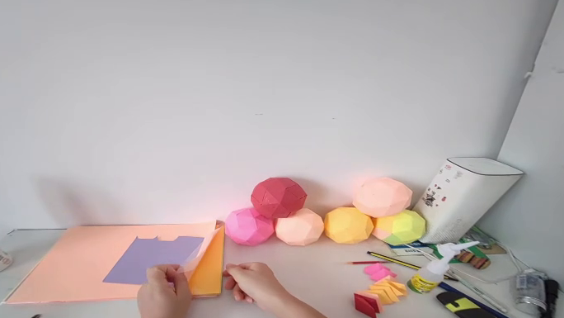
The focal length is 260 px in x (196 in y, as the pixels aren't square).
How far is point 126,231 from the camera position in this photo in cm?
46.8

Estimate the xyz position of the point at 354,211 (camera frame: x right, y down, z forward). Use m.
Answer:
(0.136, 0.131, 0.496)

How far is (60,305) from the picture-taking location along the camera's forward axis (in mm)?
303

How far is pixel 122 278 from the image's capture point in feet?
1.18

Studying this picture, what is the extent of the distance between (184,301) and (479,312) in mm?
427

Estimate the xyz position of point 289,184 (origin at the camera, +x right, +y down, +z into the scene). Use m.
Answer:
(0.011, 0.055, 0.434)

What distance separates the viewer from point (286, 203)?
16.28 inches

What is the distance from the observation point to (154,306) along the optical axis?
0.867ft

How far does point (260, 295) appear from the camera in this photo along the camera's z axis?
301 millimetres

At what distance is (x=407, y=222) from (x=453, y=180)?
11.6cm

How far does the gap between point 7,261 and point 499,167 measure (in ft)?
2.83

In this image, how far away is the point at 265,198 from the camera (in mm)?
418

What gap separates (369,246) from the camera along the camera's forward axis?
50.6cm

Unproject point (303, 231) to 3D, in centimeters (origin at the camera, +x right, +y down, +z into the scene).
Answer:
(3.9, 16.9, 45.1)

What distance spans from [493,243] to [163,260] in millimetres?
658

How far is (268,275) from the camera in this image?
1.094ft

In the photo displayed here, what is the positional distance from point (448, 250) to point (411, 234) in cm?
11.6

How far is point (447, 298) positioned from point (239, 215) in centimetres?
37.3
